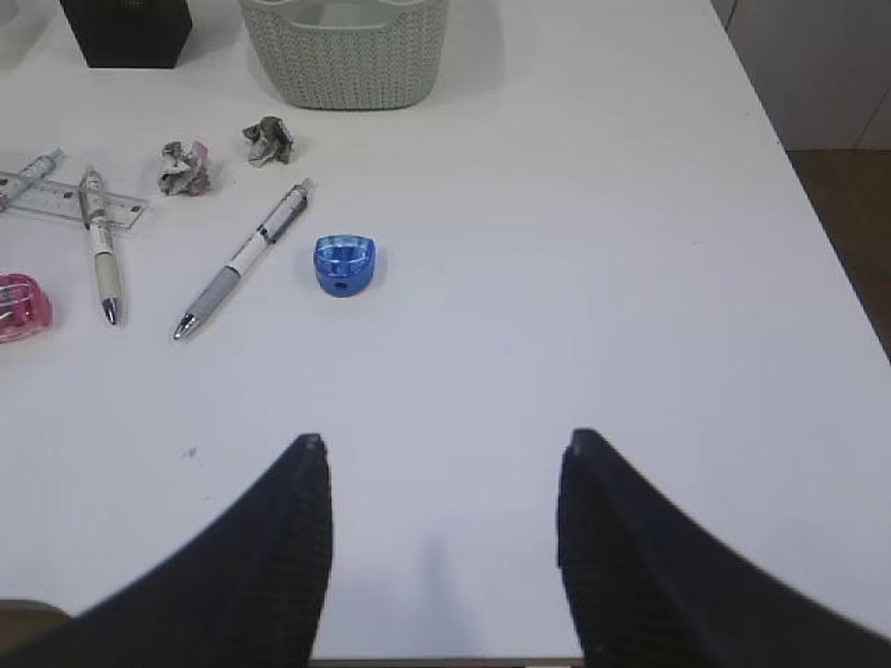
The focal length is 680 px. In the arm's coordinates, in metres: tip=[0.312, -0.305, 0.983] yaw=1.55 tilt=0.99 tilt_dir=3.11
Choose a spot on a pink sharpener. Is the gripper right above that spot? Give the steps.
Pink sharpener: at (25, 312)
Where the gripper would land: (429, 626)
Offset right in the picture ≈ -0.232 m
Offset up in the picture ≈ 0.170 m
Picture right, in the arm's axes = (cos(yaw), sin(yaw)) = (cos(1.55), sin(1.55)) = (0.021, 1.000)
Picture up, in the arm's axes = (-sin(yaw), cos(yaw)) = (-1.000, 0.021)
Move = offset right * picture right + offset up * picture up = -0.232 * (0.021, 1.000) + 0.170 * (-1.000, 0.021) = (-0.175, -0.228) m
New position = tip + move = (0.312, -0.305) + (-0.175, -0.228) = (0.137, -0.533) m
Length of the move = sqrt((-0.175)^2 + (-0.228)^2) = 0.287 m
Lined up (within 0.02 m)? 0.287 >= 0.02, so no
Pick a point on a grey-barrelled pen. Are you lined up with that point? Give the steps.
Grey-barrelled pen: at (293, 205)
Where the gripper would land: (429, 626)
Offset right in the picture ≈ -0.091 m
Offset up in the picture ≈ 0.264 m
Picture right, in the arm's axes = (cos(yaw), sin(yaw)) = (cos(1.55), sin(1.55)) = (0.021, 1.000)
Picture up, in the arm's axes = (-sin(yaw), cos(yaw)) = (-1.000, 0.021)
Move = offset right * picture right + offset up * picture up = -0.091 * (0.021, 1.000) + 0.264 * (-1.000, 0.021) = (-0.266, -0.085) m
New position = tip + move = (0.312, -0.305) + (-0.266, -0.085) = (0.046, -0.390) m
Length of the move = sqrt((-0.266)^2 + (-0.085)^2) = 0.279 m
Lined up (within 0.02 m)? 0.279 >= 0.02, so no
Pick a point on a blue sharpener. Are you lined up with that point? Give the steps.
Blue sharpener: at (344, 256)
Where the gripper would land: (429, 626)
Offset right in the picture ≈ -0.051 m
Offset up in the picture ≈ 0.212 m
Picture right, in the arm's axes = (cos(yaw), sin(yaw)) = (cos(1.55), sin(1.55)) = (0.021, 1.000)
Picture up, in the arm's axes = (-sin(yaw), cos(yaw)) = (-1.000, 0.021)
Move = offset right * picture right + offset up * picture up = -0.051 * (0.021, 1.000) + 0.212 * (-1.000, 0.021) = (-0.213, -0.047) m
New position = tip + move = (0.312, -0.305) + (-0.213, -0.047) = (0.099, -0.352) m
Length of the move = sqrt((-0.213)^2 + (-0.047)^2) = 0.218 m
Lined up (within 0.02 m)? 0.218 >= 0.02, so no
